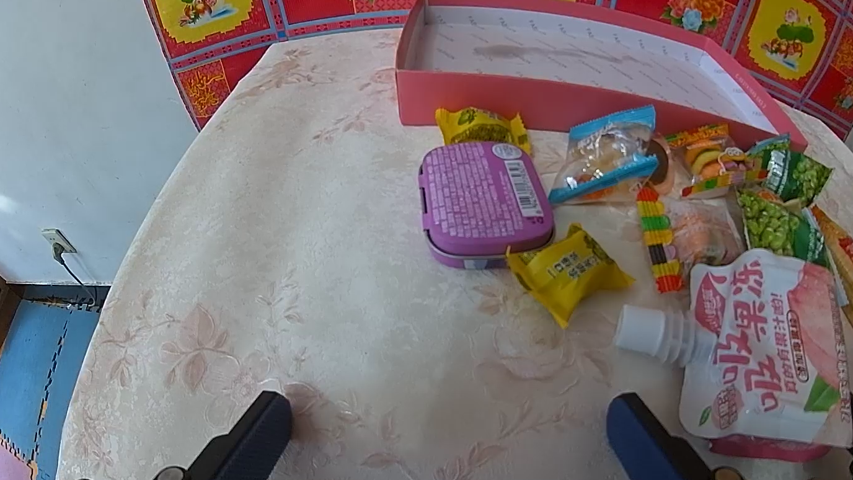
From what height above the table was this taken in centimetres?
11.6 cm
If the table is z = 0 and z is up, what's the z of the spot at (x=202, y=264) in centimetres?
0.0 cm
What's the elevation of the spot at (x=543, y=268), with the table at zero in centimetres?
1.5 cm
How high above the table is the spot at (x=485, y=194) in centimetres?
1.5 cm
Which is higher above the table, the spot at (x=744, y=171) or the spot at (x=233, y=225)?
the spot at (x=744, y=171)
